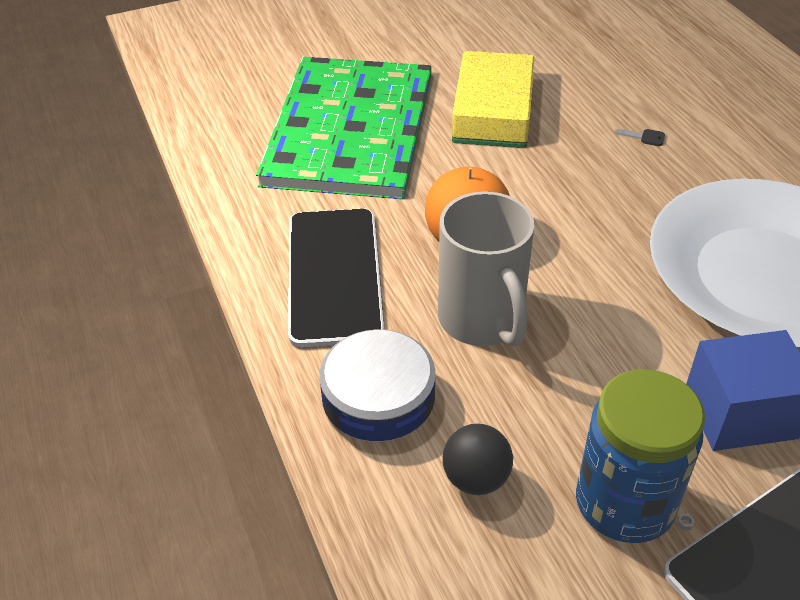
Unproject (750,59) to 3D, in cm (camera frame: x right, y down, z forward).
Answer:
(37.9, -26.0, 103.9)

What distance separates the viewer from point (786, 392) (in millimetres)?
654

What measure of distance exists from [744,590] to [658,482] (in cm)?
9.8

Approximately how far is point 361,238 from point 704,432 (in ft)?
1.072

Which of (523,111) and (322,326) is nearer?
(322,326)

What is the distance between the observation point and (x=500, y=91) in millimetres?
941

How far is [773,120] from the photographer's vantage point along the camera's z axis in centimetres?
96.2

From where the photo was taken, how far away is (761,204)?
0.853m

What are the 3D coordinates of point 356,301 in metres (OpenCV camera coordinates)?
(-0.036, 0.001, 0.785)

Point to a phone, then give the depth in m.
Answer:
(332, 276), 0.805 m

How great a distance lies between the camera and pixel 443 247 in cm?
71.3

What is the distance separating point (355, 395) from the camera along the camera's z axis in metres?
0.683

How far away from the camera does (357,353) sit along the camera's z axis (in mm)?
711

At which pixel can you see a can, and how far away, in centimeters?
[377,385], 68.9 centimeters

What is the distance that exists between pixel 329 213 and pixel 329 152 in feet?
0.265

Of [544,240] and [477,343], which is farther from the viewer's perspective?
[544,240]

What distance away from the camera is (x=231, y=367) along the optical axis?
5.753 feet

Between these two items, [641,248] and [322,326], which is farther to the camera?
[641,248]

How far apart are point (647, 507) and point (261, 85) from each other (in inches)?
24.67
